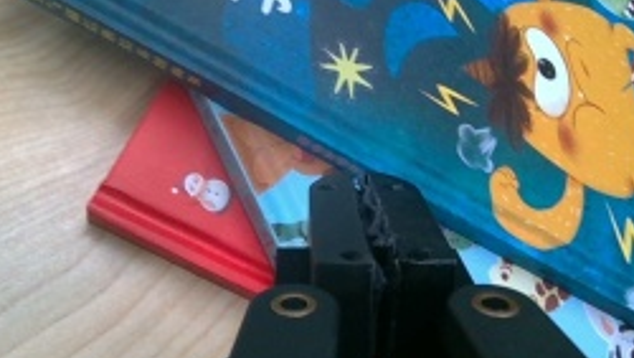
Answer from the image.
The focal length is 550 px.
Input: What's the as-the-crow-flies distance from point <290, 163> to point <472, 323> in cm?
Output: 9.3
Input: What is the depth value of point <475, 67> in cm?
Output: 18.7
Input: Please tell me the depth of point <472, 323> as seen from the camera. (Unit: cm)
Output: 6.9
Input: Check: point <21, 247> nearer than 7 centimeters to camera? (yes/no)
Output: no
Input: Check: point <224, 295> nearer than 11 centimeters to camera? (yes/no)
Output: no
